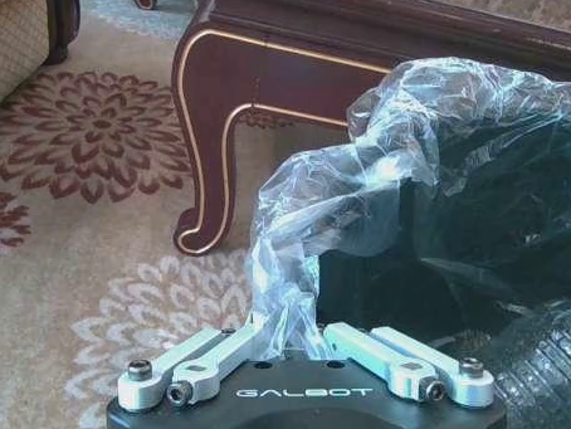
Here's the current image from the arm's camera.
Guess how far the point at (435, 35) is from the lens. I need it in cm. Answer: ~62.4 cm.
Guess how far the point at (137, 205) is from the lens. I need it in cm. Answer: ~94.7 cm.
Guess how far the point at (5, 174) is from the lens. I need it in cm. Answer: ~92.6 cm.
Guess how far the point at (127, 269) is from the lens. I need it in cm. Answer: ~81.8 cm.
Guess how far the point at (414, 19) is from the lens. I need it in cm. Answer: ~60.1 cm.
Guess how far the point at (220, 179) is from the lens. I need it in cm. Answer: ~78.0 cm.
